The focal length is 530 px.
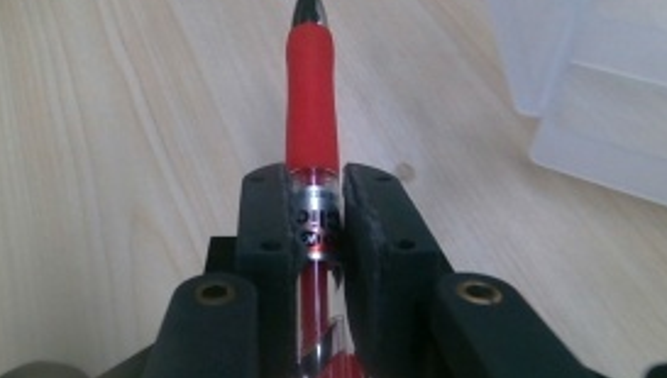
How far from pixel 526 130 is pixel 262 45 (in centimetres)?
9.4

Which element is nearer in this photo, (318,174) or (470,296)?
(470,296)

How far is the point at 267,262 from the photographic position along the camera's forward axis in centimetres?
7.3

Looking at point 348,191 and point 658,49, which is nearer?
point 348,191

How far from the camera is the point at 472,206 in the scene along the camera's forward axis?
15.6cm

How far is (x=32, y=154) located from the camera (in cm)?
17.3

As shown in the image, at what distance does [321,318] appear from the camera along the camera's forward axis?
8.9cm

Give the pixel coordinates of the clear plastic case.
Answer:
[656, 42]

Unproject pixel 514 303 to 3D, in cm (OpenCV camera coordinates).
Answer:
(2.2, 1.4, 7.0)

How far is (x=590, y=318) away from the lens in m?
0.140

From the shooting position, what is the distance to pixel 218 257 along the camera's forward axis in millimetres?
84

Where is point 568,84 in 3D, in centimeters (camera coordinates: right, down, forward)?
(7.2, -3.3, 17.4)

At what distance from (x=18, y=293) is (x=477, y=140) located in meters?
0.146

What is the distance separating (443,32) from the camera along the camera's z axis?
0.188 metres

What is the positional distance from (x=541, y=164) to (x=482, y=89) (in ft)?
0.102

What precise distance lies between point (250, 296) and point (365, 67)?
129 mm

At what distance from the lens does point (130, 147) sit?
17.3 cm

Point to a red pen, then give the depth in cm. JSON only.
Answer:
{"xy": [313, 98], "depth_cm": 10.9}

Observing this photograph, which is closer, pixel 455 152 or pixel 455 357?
pixel 455 357
